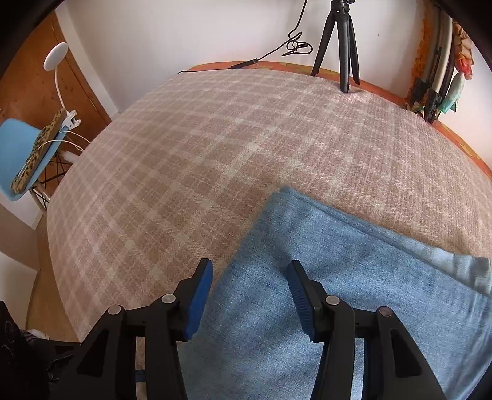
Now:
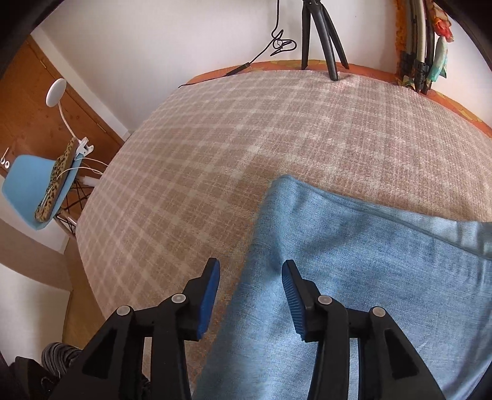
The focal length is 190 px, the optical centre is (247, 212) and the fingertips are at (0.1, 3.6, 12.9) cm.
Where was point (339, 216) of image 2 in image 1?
[343, 237]
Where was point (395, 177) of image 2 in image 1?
[400, 202]
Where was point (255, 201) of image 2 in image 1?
[249, 206]
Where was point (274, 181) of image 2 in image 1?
[272, 186]
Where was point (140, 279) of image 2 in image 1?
[105, 277]
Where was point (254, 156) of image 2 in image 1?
[252, 154]
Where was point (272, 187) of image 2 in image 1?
[270, 195]
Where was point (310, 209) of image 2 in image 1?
[310, 227]
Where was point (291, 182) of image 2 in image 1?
[290, 196]
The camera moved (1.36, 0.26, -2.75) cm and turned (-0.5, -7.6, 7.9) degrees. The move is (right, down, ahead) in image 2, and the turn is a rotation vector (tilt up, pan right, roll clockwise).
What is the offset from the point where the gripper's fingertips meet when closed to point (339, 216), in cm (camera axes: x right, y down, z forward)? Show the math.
Same point in image 1: (343, 237)
Lens distortion: large, but it has little effect on this depth
Without the rotation = (343, 237) rotated by (0.5, 7.6, -7.9) degrees = (380, 221)
Shift in x = 380 - 339 = 41 px
Pixels from centre = 380 - 247 = 133 px
Depth = (focal length * move right - pixels from centre * move ahead) / shift = (190 * 1.36 - 133 * (-2.75)) / 41 = (258.4 - (-365.75)) / 41 = 624.15 / 41 = 15.2 cm
Right of the camera: about 8.0 cm
Down from the camera: about 0.3 cm
From the fingertips = (right, down, depth) - fingertips = (8.0, 0.3, 15.2) - (0.1, 3.6, 12.9) = (7.9, -3.3, 2.3) cm
Between the fingers? no
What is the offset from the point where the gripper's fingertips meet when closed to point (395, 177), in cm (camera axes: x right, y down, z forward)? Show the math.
Same point in image 1: (400, 202)
Lens distortion: too large to triangulate
Estimated depth: about 14.9 cm
Right of the camera: about 15.2 cm
Down from the camera: about -3.6 cm
From the fingertips = (right, down, depth) - fingertips = (15.2, -3.6, 14.9) - (0.1, 3.6, 12.9) = (15.1, -7.2, 2.0) cm
Between the fingers? no
